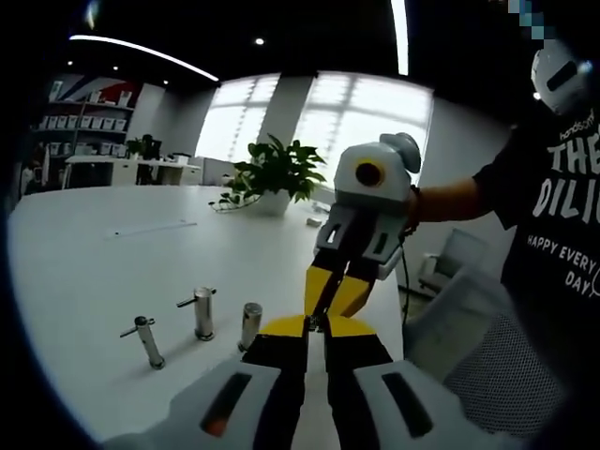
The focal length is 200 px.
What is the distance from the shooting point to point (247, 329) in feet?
0.57

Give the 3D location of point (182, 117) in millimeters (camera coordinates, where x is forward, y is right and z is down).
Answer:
(3903, -3510, -2987)

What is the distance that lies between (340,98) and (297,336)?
3.02 meters

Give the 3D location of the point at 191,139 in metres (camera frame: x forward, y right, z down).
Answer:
(3.764, -2.874, -2.122)

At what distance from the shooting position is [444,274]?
1.75 m

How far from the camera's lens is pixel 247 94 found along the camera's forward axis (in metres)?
3.08

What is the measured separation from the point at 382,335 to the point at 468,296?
0.15 meters

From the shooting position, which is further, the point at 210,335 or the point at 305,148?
the point at 305,148

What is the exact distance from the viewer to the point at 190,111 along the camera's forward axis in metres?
3.77

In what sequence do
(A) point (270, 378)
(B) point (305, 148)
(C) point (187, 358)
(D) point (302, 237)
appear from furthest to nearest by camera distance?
(B) point (305, 148), (D) point (302, 237), (C) point (187, 358), (A) point (270, 378)

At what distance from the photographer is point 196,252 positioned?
14.11 inches

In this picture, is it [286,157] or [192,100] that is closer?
[286,157]

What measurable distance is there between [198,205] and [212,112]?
4.16m

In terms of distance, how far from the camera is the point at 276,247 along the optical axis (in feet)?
1.71

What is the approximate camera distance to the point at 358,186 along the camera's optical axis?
0.579 ft

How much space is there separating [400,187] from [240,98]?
4.20 metres

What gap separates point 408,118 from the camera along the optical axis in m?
2.10
